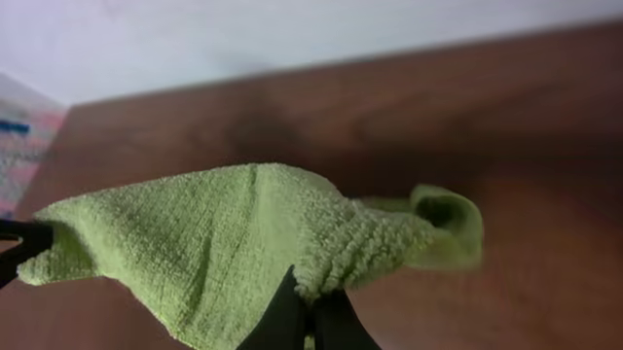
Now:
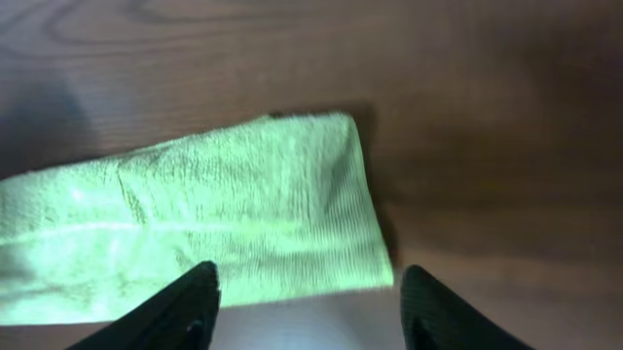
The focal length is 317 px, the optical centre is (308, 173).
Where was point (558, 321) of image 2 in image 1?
out of view
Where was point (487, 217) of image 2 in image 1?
out of view
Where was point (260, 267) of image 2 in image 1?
out of view
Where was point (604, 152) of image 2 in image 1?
out of view
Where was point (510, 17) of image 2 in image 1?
[612, 214]
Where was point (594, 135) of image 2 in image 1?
out of view
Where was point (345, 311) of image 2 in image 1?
out of view
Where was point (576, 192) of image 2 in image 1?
out of view
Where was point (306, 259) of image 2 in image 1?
out of view
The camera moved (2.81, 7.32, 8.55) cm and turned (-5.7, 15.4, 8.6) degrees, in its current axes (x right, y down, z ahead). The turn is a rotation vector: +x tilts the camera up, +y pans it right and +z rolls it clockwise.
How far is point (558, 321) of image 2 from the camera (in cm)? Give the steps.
In image 1: out of view, so can't triangulate
Depth by eye ≈ 15.4 cm
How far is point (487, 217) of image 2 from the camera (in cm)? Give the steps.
In image 1: out of view, so can't triangulate
Depth by eye ≈ 17.3 cm
